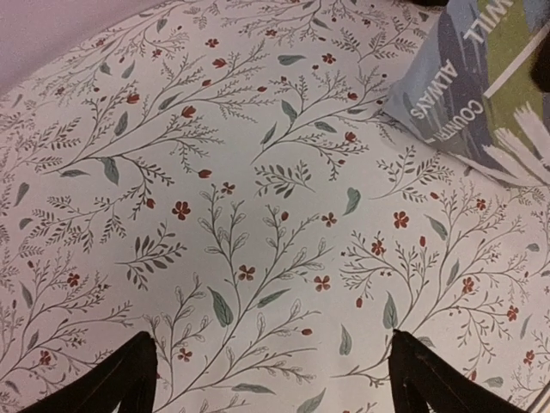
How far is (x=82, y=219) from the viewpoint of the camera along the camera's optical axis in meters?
0.245

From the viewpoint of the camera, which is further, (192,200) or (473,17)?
(192,200)

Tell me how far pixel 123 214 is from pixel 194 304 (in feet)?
0.347

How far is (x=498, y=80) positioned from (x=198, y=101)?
271 mm

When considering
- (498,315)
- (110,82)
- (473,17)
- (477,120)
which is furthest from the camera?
(110,82)

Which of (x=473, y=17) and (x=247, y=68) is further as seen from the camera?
(x=247, y=68)

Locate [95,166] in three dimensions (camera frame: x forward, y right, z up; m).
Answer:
(0.263, -0.182, 0.037)

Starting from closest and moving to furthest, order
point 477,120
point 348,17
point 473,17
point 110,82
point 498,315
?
point 473,17
point 477,120
point 498,315
point 110,82
point 348,17

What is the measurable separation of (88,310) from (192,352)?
106 millimetres

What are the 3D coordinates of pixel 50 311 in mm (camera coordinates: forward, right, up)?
(215, -215, -105)

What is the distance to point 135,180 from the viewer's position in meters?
0.259

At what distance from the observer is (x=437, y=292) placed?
22.8 cm

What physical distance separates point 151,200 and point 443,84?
266 mm

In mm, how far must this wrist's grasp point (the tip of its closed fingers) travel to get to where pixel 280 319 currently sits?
135

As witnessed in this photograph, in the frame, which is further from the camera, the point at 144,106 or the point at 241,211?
the point at 144,106

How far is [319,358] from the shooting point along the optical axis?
0.212 m

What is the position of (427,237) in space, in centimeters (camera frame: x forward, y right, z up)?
(24.5, 14.4, -3.3)

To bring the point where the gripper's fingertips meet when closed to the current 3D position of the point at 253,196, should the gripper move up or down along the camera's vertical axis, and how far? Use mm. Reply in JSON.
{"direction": "up", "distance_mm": 57}

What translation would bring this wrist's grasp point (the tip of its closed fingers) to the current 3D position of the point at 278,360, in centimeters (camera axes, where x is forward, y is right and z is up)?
(11.8, 0.4, -7.5)

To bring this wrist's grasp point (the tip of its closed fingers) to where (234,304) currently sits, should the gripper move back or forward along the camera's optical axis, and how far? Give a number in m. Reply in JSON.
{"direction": "forward", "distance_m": 0.132}

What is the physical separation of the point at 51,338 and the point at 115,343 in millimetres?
78

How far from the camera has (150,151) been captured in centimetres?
26.9

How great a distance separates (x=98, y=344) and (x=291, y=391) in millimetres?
172

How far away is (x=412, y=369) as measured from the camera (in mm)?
74

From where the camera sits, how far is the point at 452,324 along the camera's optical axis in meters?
0.219

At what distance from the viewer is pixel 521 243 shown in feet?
0.798

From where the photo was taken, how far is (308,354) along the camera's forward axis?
8.40 inches
